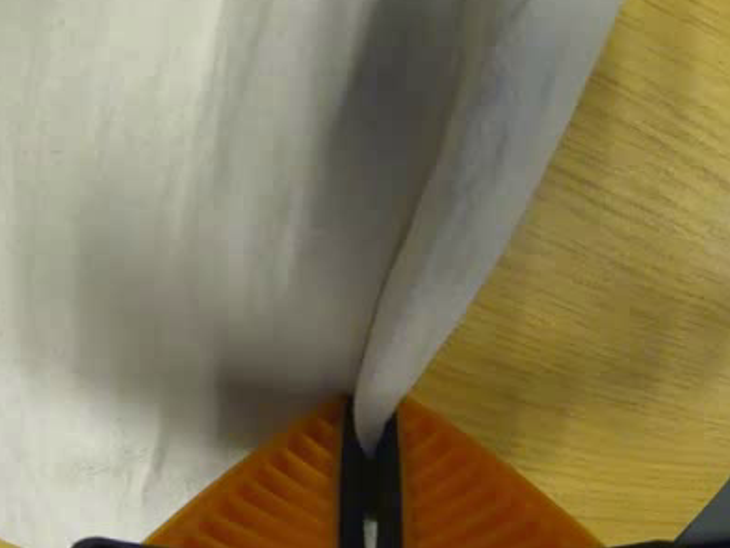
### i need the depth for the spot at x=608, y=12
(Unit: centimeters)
10.6 cm

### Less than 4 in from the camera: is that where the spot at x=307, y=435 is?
no

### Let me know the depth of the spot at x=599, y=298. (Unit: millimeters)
128 mm

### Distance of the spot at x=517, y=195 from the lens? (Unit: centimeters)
12.1 cm

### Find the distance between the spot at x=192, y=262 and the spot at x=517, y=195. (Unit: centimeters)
7.4 cm

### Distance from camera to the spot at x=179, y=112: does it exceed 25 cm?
no

